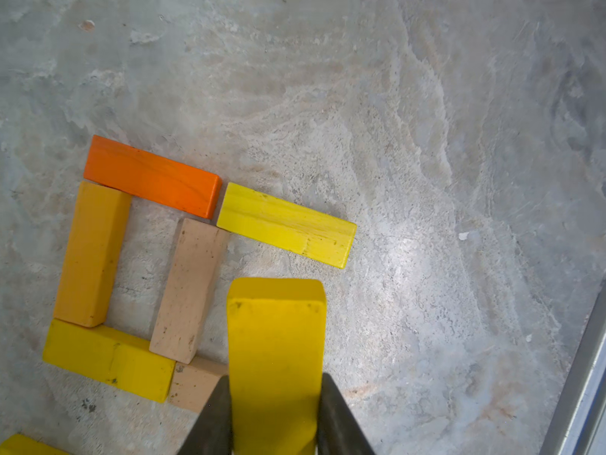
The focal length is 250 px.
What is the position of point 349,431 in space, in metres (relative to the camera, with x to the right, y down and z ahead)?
(0.011, 0.046, 0.060)

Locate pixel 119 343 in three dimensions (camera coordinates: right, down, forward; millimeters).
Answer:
(-124, 73, 155)

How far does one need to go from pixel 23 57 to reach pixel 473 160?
318 millimetres

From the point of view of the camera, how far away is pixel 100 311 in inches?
6.27

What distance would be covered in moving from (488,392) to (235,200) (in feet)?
0.71

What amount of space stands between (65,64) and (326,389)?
0.802ft

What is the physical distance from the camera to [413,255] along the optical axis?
0.19 metres

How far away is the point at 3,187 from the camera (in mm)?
157

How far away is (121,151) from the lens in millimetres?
155

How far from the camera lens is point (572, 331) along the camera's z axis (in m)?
0.20

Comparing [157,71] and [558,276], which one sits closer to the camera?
[157,71]

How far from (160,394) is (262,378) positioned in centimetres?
13.7

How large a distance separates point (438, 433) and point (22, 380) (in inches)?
11.87

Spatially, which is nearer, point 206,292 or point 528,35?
point 206,292

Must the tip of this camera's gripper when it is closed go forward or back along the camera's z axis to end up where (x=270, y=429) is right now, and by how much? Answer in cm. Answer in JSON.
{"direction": "back", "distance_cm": 1.9}

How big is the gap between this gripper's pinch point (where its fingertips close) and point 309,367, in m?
0.03

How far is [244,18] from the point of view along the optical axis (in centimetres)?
17.6

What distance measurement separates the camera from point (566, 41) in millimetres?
199

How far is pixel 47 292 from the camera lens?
160 mm

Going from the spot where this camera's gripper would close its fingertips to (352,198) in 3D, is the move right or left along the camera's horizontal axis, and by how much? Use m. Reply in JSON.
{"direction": "right", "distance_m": 0.044}

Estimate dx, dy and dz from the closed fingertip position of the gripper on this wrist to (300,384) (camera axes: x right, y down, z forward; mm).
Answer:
(9, -12, -20)

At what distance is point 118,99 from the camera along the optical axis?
6.57 inches

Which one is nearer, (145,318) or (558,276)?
(145,318)

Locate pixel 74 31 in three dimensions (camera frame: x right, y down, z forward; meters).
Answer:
(-0.157, -0.127, 0.164)

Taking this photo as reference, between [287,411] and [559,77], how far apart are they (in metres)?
0.26
